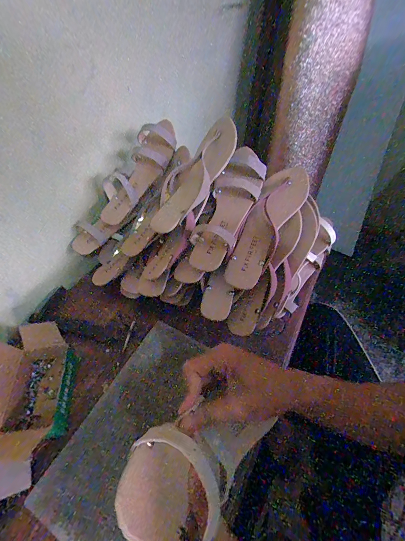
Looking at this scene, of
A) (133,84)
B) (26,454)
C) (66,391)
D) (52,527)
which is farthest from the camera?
(133,84)

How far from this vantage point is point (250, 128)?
428 mm

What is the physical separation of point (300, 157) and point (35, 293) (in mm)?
519

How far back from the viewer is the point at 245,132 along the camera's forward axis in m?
0.44

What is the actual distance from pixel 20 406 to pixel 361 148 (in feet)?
1.95

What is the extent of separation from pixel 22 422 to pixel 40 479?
0.08 metres

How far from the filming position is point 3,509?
1.047 feet

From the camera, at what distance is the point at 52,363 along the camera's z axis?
0.44 metres

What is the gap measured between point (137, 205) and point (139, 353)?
274 millimetres

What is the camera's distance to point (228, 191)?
455 millimetres

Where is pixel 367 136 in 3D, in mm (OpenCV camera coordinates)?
(204, -165, 335)

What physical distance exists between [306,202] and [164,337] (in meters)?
0.34

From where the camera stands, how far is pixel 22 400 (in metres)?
0.39

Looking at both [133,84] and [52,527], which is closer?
[52,527]

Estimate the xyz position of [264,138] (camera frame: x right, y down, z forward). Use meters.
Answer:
(0.100, -0.212, 0.433)

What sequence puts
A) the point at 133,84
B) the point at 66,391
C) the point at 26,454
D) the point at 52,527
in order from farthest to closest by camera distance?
the point at 133,84 → the point at 66,391 → the point at 26,454 → the point at 52,527

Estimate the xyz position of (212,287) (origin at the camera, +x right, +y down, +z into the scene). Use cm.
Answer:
(1.8, 2.9, 46.0)

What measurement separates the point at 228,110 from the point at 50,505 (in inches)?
23.32

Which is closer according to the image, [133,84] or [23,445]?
[23,445]

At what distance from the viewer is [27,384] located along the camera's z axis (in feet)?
1.34

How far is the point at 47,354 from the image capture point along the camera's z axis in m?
0.44

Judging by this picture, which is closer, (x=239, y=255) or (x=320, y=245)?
(x=239, y=255)

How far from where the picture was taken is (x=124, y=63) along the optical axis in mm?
450
